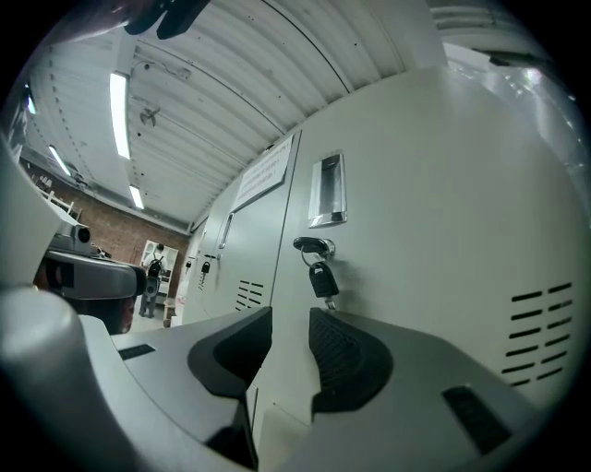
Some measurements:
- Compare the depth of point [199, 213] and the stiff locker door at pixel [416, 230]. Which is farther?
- Point [199, 213]
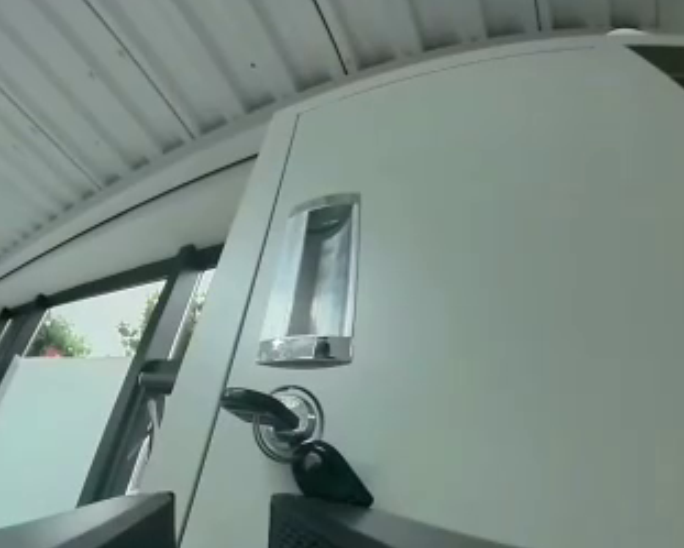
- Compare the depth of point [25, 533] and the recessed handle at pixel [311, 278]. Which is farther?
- The recessed handle at pixel [311, 278]
